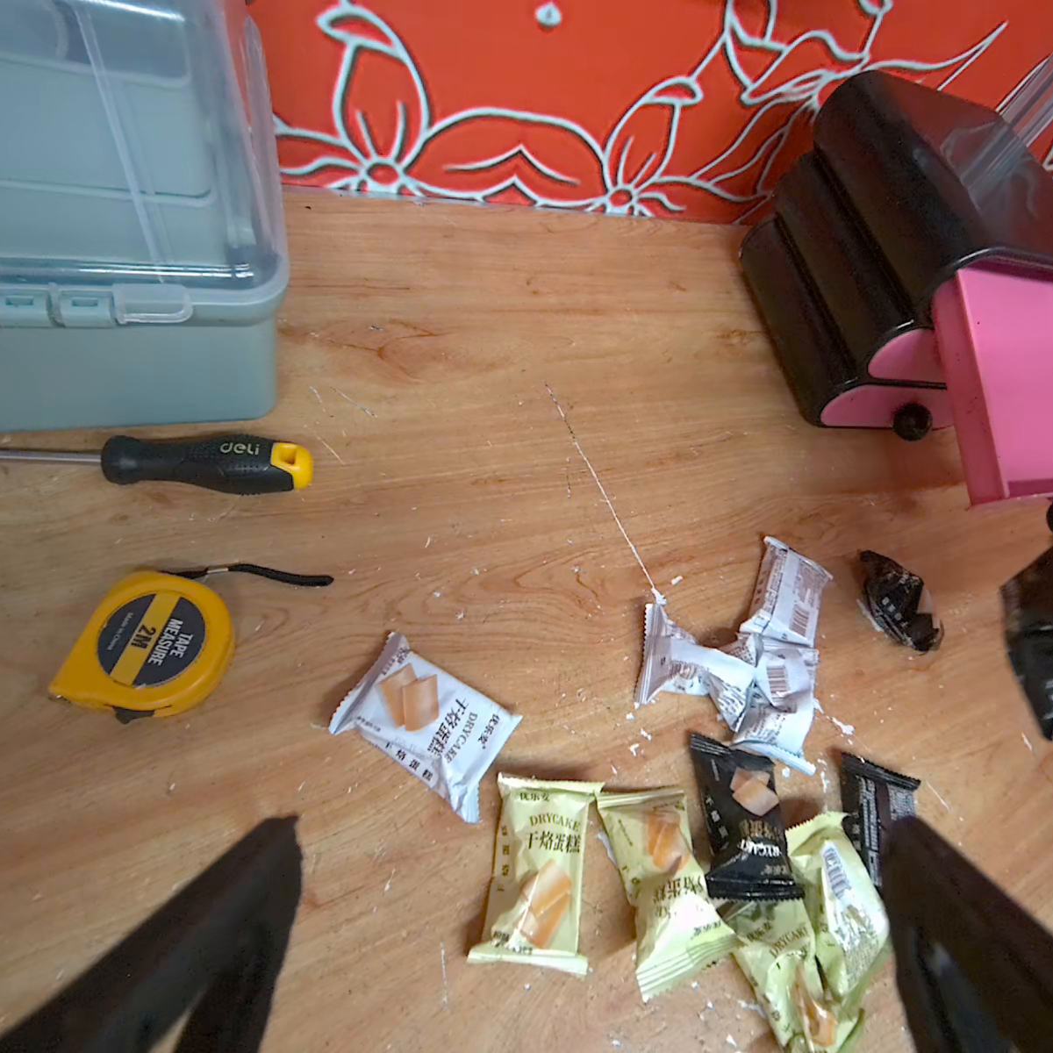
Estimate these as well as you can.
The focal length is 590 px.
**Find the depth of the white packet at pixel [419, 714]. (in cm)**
29.4

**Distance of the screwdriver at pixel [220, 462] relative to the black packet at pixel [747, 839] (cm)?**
33.3

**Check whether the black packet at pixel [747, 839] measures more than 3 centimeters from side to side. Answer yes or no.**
yes

